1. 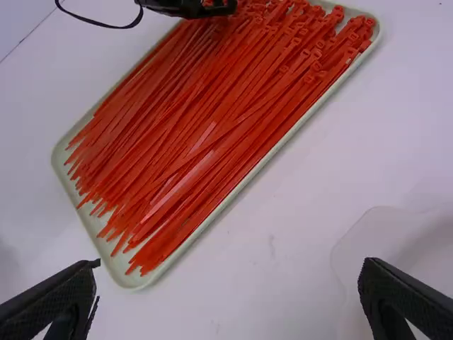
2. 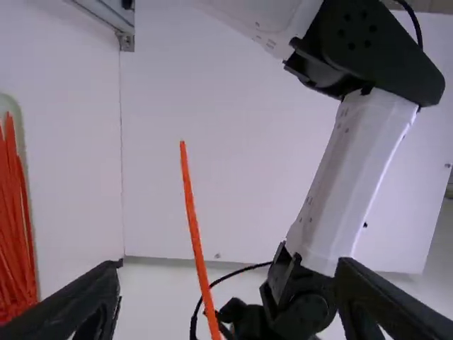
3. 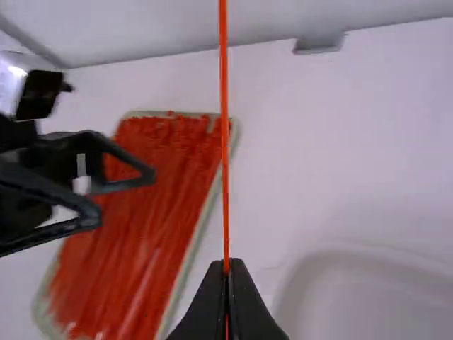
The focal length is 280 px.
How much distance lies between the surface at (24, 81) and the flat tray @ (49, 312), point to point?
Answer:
384 mm
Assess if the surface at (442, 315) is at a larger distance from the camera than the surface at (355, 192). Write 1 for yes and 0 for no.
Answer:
0
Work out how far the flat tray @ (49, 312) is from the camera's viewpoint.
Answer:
424 mm
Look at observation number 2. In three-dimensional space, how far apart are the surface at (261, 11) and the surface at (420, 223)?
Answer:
906 mm
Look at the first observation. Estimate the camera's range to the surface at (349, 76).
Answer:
275 mm
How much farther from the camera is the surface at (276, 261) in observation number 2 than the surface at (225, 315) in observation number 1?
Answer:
92 mm
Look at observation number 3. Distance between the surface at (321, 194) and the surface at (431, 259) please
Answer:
106 mm
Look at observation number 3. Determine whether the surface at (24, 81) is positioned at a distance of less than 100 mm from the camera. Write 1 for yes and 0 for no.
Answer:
0
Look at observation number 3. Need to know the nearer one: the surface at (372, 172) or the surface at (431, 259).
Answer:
the surface at (431, 259)
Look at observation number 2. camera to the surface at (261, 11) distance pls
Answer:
242 mm
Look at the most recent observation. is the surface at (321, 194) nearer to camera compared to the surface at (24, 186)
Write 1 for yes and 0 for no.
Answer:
0
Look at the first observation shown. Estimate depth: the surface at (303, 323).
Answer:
206 mm
